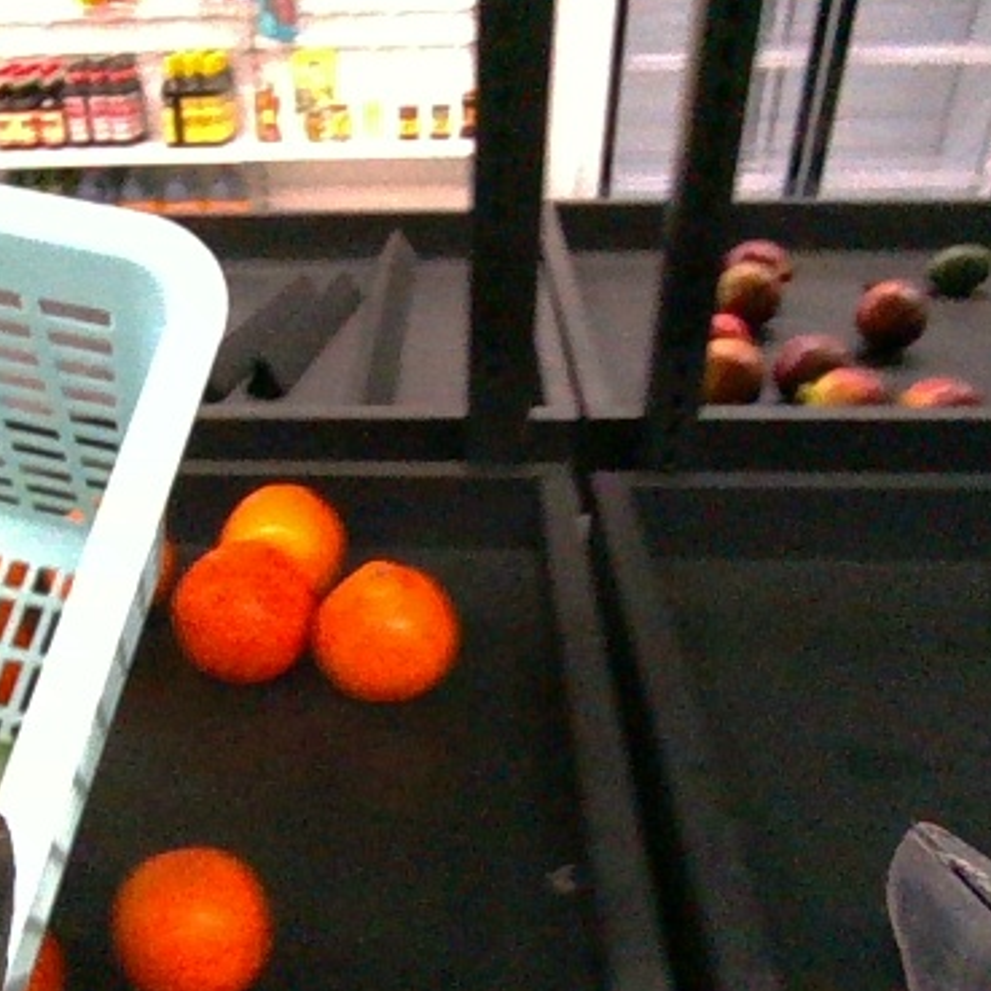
[request] Which way should the end effector shift to line up with the basket seen at (x=108, y=525), left or right?
[reply] left
[request] So how far away from us is the basket seen at (x=108, y=525) in this picture? A rough figure will do.
[reply] 12 in
